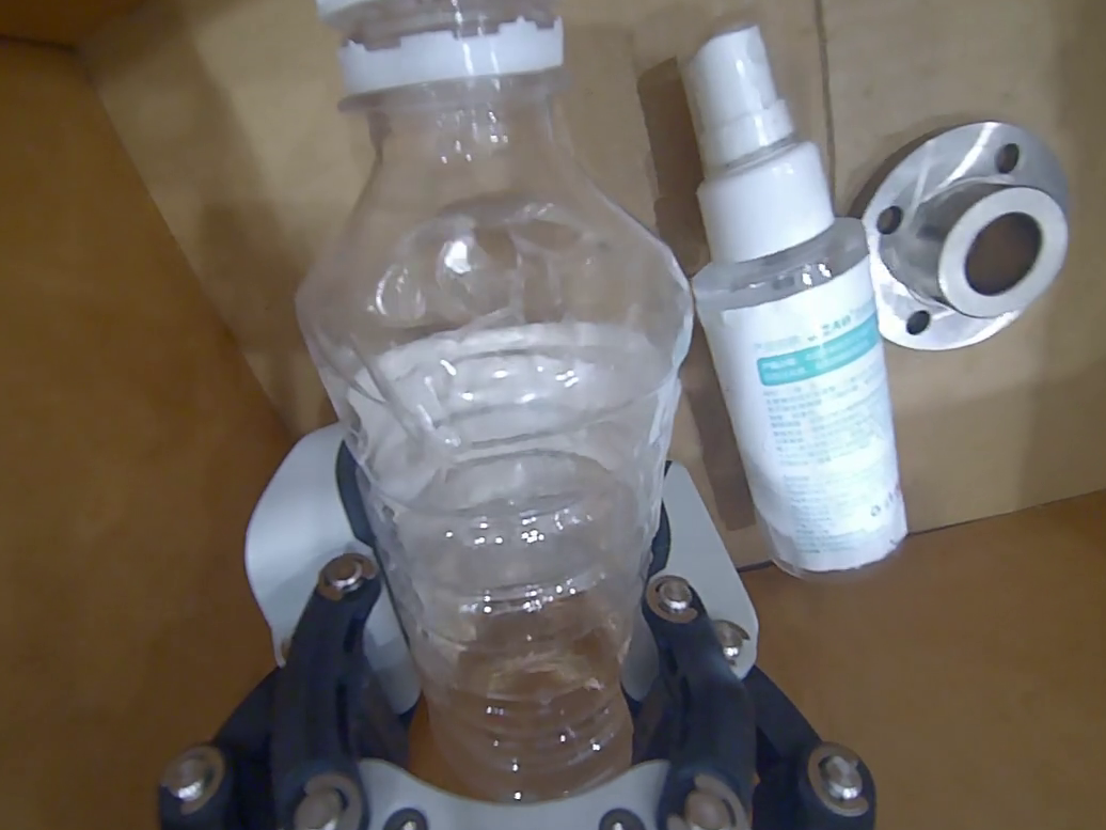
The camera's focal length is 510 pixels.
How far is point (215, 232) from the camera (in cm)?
14.3
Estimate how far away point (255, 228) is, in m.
0.142
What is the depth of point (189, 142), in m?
0.131
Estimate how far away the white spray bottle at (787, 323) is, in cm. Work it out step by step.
Physical span ≈ 12.6 cm
Opposite edges: (743, 29), (826, 574)
Span in the image = √((826 - 743)² + (574 - 29)²) = 551 px
Distance from the camera = focal length · physical span / span in the image = 510 · 12.6 / 551 = 11.7 cm
